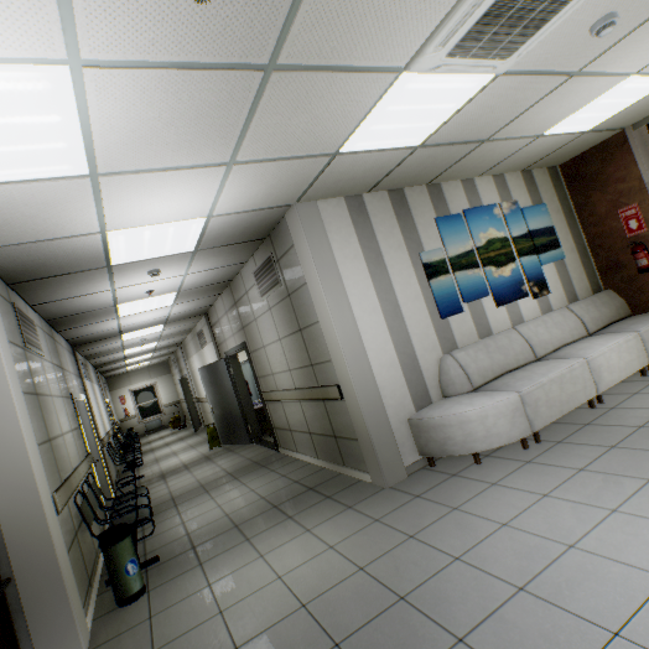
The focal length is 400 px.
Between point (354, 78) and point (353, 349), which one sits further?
point (353, 349)

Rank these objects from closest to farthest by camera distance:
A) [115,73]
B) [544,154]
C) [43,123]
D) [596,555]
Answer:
[115,73] → [43,123] → [596,555] → [544,154]

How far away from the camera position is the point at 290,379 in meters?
6.01

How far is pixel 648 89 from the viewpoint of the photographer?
471cm

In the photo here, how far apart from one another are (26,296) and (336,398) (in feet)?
12.6

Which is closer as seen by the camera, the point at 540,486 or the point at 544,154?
the point at 540,486

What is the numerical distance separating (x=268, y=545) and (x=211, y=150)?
3558 millimetres

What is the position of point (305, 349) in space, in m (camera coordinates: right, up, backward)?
(-0.27, -0.34, -5.27)

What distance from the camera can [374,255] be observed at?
15.9 ft

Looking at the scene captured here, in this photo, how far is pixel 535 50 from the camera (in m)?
3.06

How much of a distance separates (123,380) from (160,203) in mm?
18456

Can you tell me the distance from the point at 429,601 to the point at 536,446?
2.39m

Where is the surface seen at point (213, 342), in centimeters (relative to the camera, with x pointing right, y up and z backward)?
(-280, -45, -978)

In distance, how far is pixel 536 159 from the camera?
5986 mm

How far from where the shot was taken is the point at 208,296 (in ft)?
25.9

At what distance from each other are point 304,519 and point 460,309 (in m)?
3.19

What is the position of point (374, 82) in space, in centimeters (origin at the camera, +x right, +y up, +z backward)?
(34, 166, -274)

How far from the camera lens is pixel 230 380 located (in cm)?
893

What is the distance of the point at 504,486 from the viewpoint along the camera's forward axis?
11.8 ft

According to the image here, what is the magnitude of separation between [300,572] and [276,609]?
0.41 m

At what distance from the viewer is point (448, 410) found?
427 centimetres

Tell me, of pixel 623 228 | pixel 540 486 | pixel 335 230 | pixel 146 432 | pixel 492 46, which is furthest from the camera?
pixel 146 432

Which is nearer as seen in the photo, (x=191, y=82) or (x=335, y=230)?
(x=191, y=82)
